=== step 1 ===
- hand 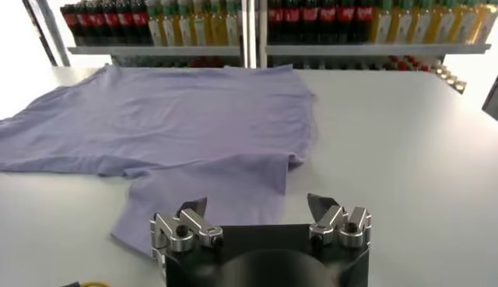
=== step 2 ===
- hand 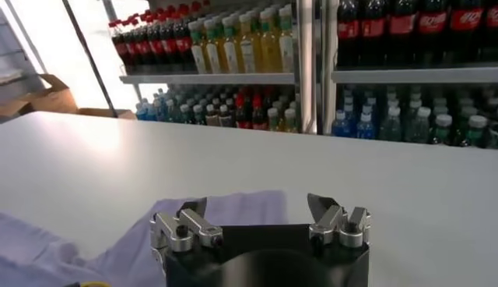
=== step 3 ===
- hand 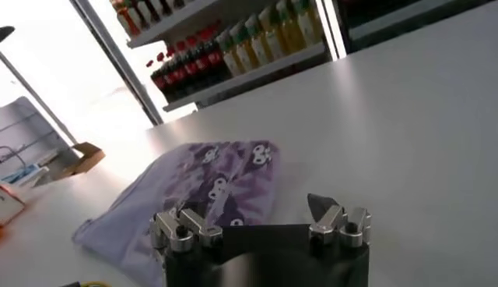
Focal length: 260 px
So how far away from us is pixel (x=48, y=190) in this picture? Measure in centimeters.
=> 74.8 centimetres
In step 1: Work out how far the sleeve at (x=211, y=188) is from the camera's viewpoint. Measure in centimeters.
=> 32.1 centimetres
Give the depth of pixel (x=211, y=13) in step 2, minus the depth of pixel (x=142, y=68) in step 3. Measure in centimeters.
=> -93.7 centimetres
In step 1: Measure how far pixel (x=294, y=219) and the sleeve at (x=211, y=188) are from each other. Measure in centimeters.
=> 10.8 centimetres
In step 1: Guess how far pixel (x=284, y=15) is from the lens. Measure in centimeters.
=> 105.4 centimetres
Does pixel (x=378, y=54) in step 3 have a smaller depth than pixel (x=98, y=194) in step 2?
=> No
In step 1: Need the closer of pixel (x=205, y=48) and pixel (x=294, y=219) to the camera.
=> Pixel (x=294, y=219)
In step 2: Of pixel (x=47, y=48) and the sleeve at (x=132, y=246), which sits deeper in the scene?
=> Pixel (x=47, y=48)
